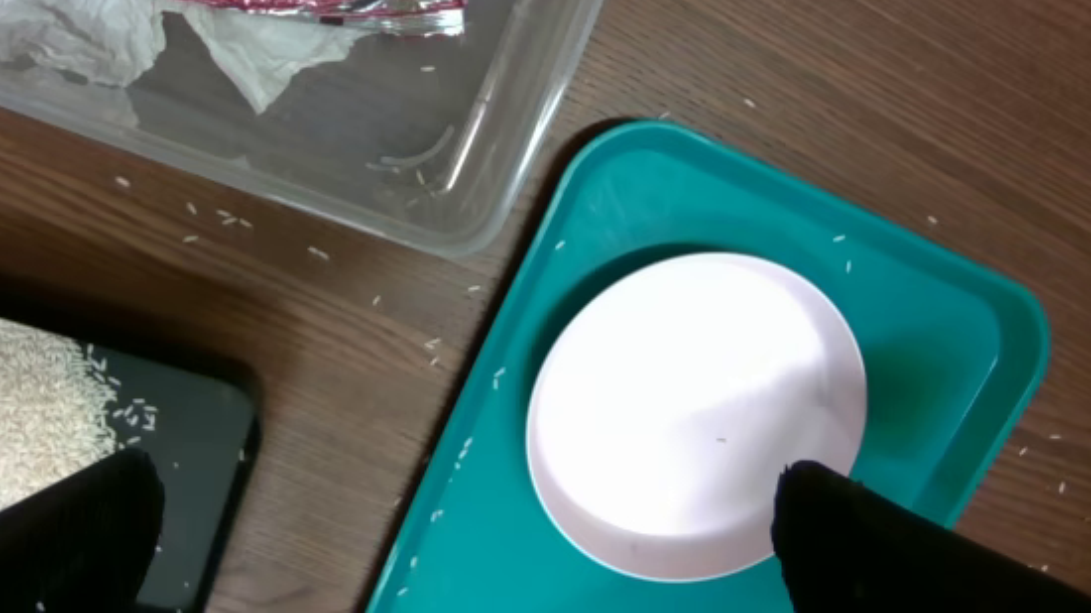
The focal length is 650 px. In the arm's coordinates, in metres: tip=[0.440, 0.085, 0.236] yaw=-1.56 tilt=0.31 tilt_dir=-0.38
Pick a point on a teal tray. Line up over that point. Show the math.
Teal tray: at (663, 197)
Where the gripper would land: (413, 244)
Gap right in the picture ≈ 0.128 m
Gap up in the picture ≈ 0.024 m
Picture right, in the arm's axes = (cos(yaw), sin(yaw)) = (cos(-1.56), sin(-1.56)) = (0.011, -1.000)
Picture up, in the arm's axes = (-sin(yaw), cos(yaw)) = (1.000, 0.011)
Move = gap right × picture right + gap up × picture up = 0.128 × (0.011, -1.000) + 0.024 × (1.000, 0.011) = (0.025, -0.128) m
Target = tip + move = (0.440, 0.085) + (0.025, -0.128) = (0.465, -0.043) m
Length of the move = √(0.025² + (-0.128)²) = 0.130 m
Lined up before the move (within 0.02 m)? 0.130 ≥ 0.02, so no
